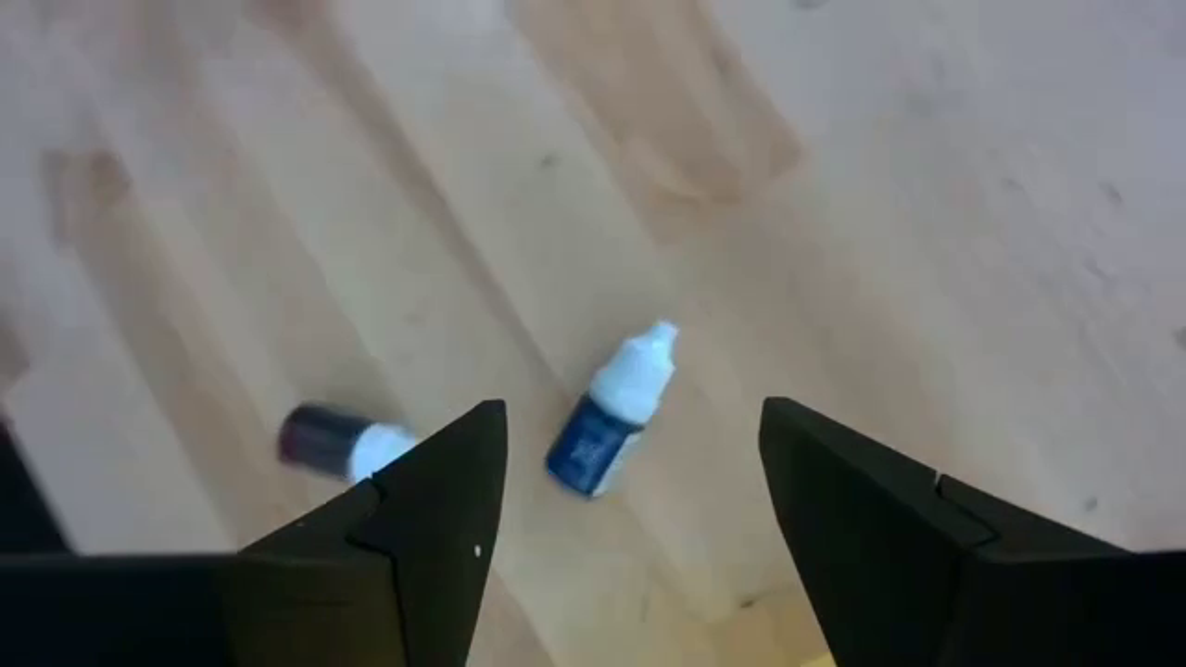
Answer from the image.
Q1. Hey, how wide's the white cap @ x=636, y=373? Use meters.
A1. 0.015 m

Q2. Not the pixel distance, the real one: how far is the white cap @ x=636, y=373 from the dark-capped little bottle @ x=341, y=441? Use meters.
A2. 0.086 m

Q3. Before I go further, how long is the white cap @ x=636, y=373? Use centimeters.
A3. 2.7 cm

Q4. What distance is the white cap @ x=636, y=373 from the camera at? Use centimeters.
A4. 14.9 cm

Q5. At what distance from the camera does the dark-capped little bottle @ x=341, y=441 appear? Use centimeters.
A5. 17.0 cm

